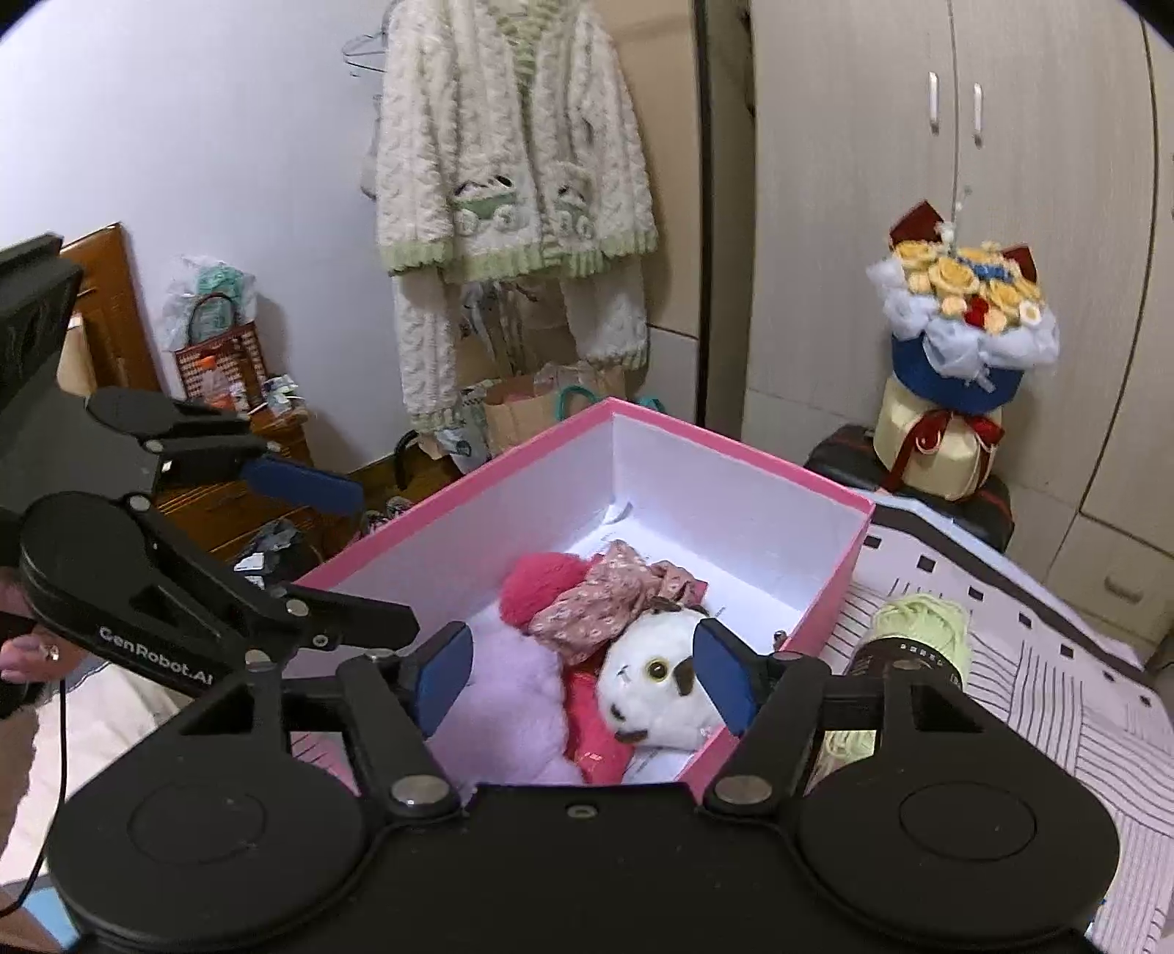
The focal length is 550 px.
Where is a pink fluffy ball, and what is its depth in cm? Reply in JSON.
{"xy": [540, 588], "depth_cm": 34.9}
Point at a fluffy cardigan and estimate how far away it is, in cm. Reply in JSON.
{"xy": [514, 169], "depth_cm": 83.3}
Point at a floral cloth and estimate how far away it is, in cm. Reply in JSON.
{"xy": [617, 595], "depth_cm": 28.9}
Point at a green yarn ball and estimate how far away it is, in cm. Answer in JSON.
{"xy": [920, 633], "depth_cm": 25.7}
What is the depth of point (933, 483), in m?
0.663
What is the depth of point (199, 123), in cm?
83.2
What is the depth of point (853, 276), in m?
0.782
